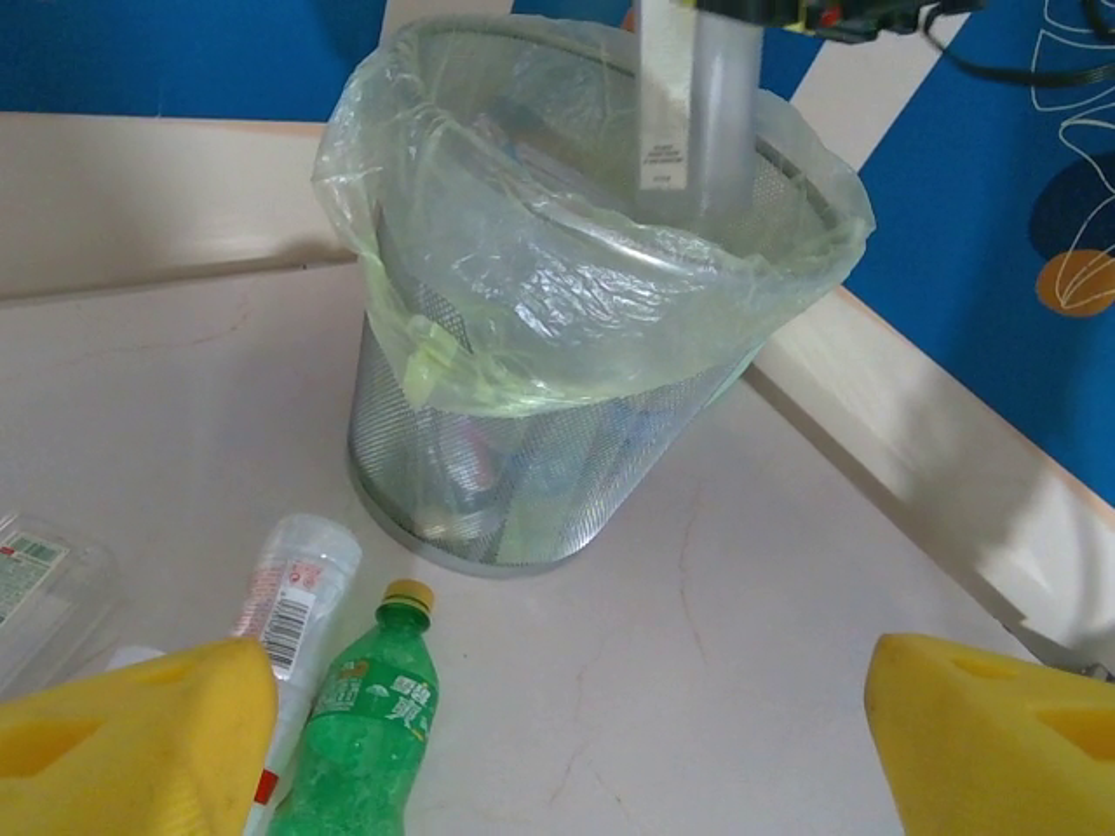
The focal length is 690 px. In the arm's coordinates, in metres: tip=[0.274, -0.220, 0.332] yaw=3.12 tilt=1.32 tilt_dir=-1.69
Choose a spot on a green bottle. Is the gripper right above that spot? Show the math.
Green bottle: at (366, 735)
Going straight down, the gripper lands: below the image
Gap right in the image ≈ -0.003 m
Gap up in the image ≈ 0.097 m
Image right, in the arm's axes = (cos(yaw), sin(yaw)) = (cos(3.12), sin(3.12)) = (-1.000, 0.022)
Image up, in the arm's axes = (-sin(yaw), cos(yaw)) = (-0.022, -1.000)
Move = gap right * image right + gap up * image up = -0.003 * (-1.000, 0.022) + 0.097 * (-0.022, -1.000) = (0.001, -0.097) m
Goal = tip + move = (0.274, -0.220) + (0.001, -0.097) = (0.275, -0.317) m
Distance to move = sqrt(0.001^2 + (-0.097)^2) = 0.097 m
Lined up (within 0.02 m)? 0.097 >= 0.02, so no
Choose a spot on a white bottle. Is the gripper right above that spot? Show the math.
White bottle: at (307, 565)
Going straight down, the gripper lands: below the image
Gap right in the image ≈ -0.054 m
Gap up in the image ≈ 0.179 m
Image right, in the arm's axes = (cos(yaw), sin(yaw)) = (cos(3.12), sin(3.12)) = (-1.000, 0.022)
Image up, in the arm's axes = (-sin(yaw), cos(yaw)) = (-0.022, -1.000)
Move = gap right * image right + gap up * image up = -0.054 * (-1.000, 0.022) + 0.179 * (-0.022, -1.000) = (0.050, -0.180) m
Goal = tip + move = (0.274, -0.220) + (0.050, -0.180) = (0.324, -0.400) m
Distance to move = sqrt(0.050^2 + (-0.180)^2) = 0.187 m
Lined up (within 0.02 m)? 0.187 >= 0.02, so no
